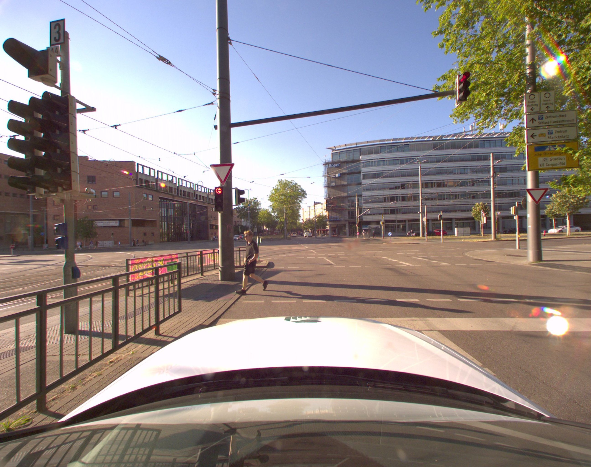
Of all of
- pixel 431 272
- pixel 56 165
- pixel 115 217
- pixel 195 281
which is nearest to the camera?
pixel 56 165

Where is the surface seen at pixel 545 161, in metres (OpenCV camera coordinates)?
(11.10, -3.17, 10.00)

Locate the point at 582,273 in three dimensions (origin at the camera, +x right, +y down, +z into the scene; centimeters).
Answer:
(964, 140, 753)

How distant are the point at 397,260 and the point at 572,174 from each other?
8585 millimetres

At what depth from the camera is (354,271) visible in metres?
8.74

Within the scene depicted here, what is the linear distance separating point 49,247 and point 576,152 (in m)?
81.1

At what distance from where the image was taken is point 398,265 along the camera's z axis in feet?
32.9

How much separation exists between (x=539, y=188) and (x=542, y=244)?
13.5 m

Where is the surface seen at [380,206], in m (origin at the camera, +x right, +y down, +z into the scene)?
(21.64, -6.71, 59.09)

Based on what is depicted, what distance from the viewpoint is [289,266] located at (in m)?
10.3

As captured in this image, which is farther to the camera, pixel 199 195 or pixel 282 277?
pixel 199 195

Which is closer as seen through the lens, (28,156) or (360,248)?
(28,156)

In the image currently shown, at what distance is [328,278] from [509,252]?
14.2 meters

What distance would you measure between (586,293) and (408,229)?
189ft

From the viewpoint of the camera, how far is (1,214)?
168ft

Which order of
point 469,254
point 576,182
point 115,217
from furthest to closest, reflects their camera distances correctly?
1. point 115,217
2. point 469,254
3. point 576,182

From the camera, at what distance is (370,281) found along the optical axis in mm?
6804

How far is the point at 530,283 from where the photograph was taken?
21.1 ft

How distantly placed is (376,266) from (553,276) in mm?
5525

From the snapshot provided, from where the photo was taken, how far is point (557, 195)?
2678cm

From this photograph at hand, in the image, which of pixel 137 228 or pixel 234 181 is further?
pixel 137 228

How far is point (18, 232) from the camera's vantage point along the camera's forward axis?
4434 centimetres

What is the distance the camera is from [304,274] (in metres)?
8.29
